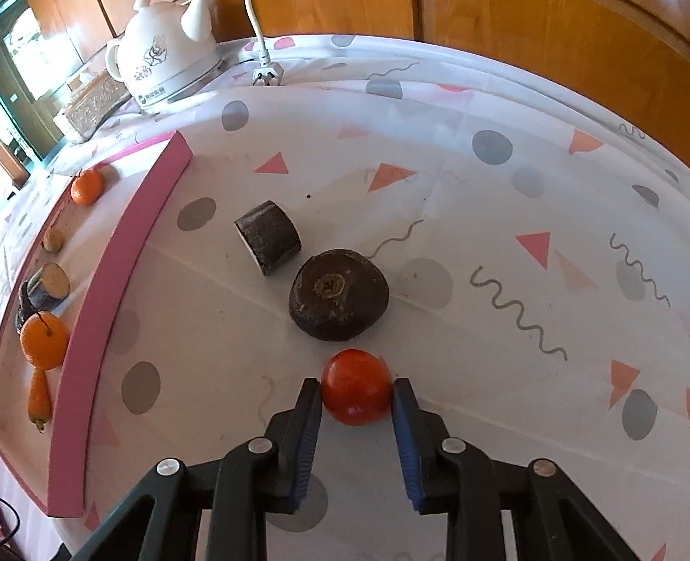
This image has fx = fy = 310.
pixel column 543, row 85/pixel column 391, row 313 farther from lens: Pixel column 543, row 85.
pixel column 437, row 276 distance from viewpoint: 6.1 inches.
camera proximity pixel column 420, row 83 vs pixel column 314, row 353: Pixel column 314, row 353.
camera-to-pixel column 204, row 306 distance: 6.2 inches.
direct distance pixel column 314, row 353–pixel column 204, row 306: 2.7 inches.
